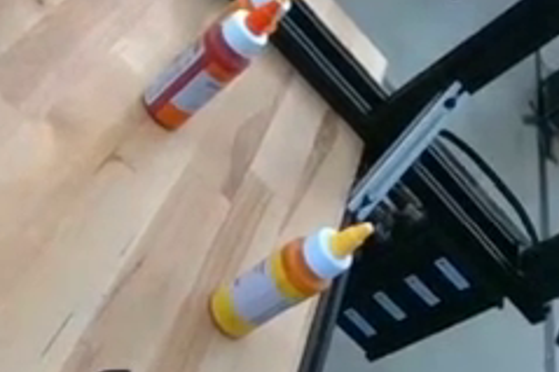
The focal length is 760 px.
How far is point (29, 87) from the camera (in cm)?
45.4
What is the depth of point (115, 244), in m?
0.45
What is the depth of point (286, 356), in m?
0.52
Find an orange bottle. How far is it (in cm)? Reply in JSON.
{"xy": [216, 59], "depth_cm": 48.0}
